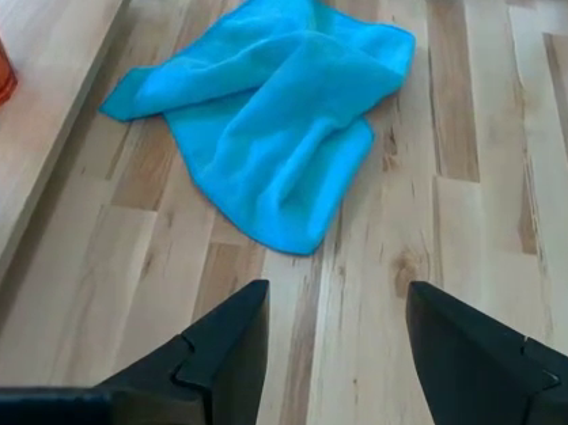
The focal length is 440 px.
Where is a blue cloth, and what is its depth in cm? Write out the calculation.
Pixel: (265, 93)
Endpoints: (176, 55), (365, 154)
Apparent span = √((365 - 176)² + (154 - 55)²) = 213 px
Real span ≈ 19.4 cm
Depth = focal length · real span / apparent span = 440 · 19.4 / 213 = 40.1 cm
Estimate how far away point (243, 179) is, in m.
0.348
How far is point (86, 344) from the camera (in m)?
0.297
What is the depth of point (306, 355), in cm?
31.0
